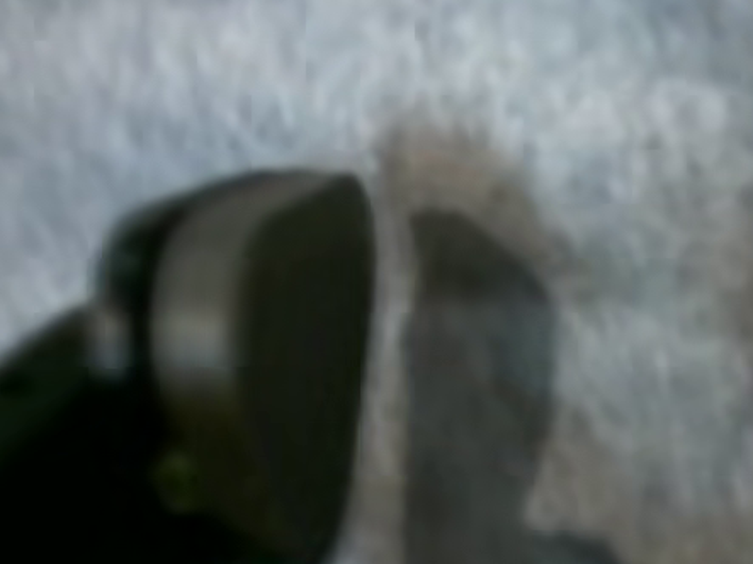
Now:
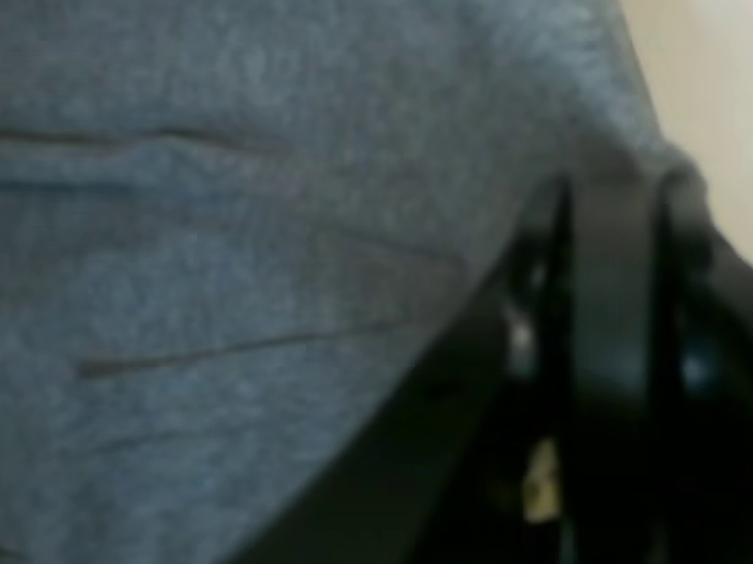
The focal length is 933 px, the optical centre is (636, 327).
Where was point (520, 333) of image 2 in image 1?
on the gripper
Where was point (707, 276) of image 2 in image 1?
on the gripper
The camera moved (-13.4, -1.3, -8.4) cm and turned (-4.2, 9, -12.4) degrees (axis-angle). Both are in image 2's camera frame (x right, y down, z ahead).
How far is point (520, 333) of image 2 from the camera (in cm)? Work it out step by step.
In image 1: it moves with the camera, so can't triangulate
Depth ≈ 9.3 cm
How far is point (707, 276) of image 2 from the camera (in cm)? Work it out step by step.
In image 1: it moves with the camera, so can't triangulate
Depth ≈ 10.0 cm
